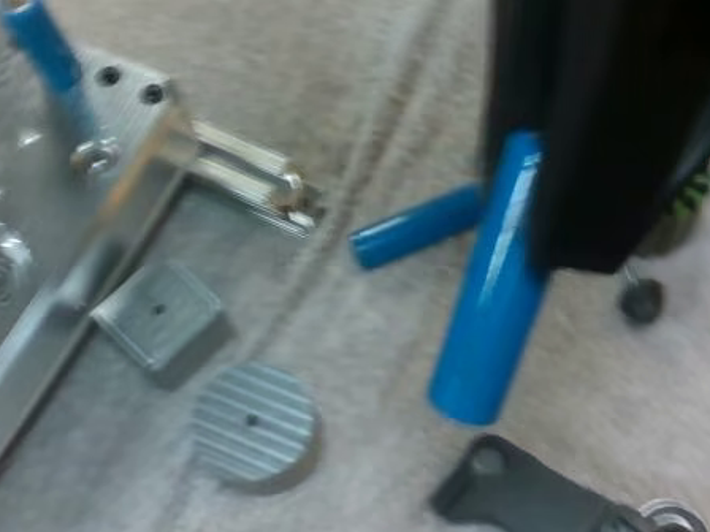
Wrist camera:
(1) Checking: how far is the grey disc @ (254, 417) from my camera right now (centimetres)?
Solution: 38.3
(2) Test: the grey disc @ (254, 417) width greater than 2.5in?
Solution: no
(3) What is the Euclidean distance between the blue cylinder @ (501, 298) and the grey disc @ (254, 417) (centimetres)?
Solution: 20.7
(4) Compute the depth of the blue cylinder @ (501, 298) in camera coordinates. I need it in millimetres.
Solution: 197
